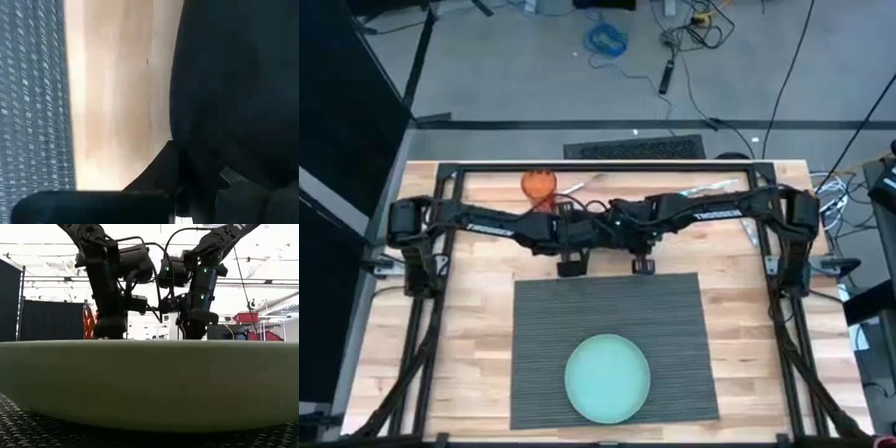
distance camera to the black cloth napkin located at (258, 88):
0.136m
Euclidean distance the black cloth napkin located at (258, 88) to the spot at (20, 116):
0.159m
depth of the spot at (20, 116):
0.134m
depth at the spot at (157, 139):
0.140m
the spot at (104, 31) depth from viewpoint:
0.131m
